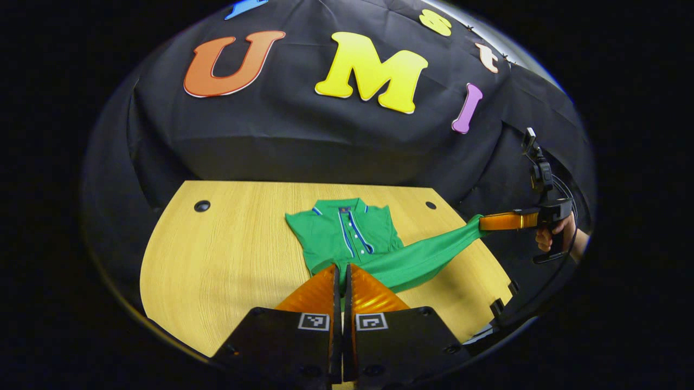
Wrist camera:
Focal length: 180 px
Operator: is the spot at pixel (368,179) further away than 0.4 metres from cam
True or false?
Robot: true
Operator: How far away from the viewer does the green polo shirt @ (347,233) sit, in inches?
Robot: From where the picture was taken, the green polo shirt @ (347,233) is about 17.1 inches away.
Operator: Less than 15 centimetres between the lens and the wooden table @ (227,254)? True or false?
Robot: false
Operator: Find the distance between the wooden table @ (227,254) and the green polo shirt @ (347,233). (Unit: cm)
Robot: Between the wooden table @ (227,254) and the green polo shirt @ (347,233), the distance is 29.6 centimetres.
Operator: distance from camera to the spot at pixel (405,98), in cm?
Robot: The camera is separated from the spot at pixel (405,98) by 45.6 centimetres.
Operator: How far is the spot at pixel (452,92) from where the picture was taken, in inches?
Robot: The spot at pixel (452,92) has a depth from the camera of 18.0 inches.
